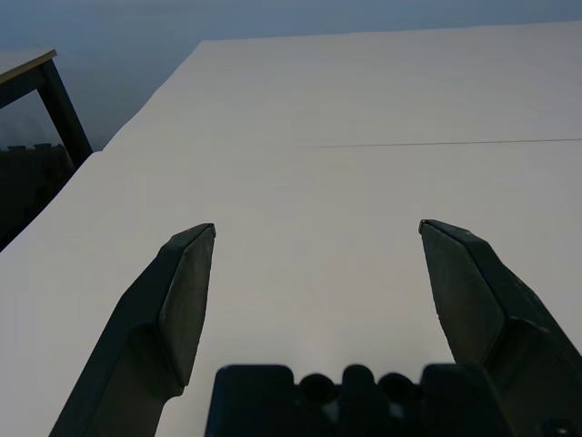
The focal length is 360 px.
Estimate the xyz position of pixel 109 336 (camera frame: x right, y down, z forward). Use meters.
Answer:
(-0.037, 0.024, 0.073)

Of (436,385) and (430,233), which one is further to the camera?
(430,233)

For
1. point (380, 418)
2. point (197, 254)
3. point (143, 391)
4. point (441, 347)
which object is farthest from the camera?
point (441, 347)

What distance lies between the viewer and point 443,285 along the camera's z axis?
0.351ft

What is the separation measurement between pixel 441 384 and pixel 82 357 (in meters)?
0.230

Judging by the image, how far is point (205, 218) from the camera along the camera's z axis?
0.329 metres

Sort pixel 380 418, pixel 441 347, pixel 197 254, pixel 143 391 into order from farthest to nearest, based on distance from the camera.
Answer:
pixel 441 347 > pixel 197 254 > pixel 143 391 > pixel 380 418

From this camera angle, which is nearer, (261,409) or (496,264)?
(261,409)

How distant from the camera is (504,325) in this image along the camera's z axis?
76 millimetres

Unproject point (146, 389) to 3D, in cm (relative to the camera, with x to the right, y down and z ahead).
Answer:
(-3.2, 3.7, 7.9)

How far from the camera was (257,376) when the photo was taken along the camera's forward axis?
0.062 metres

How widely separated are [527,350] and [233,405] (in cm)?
6.1

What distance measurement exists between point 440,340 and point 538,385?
0.526ft

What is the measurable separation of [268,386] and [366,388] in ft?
0.053

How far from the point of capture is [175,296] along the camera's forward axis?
0.088m

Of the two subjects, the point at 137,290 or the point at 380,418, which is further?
the point at 137,290

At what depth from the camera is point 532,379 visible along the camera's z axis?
7.4 cm

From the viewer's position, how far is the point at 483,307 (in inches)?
3.31

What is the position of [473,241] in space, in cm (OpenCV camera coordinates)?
(5.0, 0.6, 9.8)

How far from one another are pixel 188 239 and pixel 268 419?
0.204 ft

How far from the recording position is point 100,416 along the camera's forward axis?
0.062m

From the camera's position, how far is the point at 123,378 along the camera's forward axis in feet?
0.229

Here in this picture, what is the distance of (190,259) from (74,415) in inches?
1.87
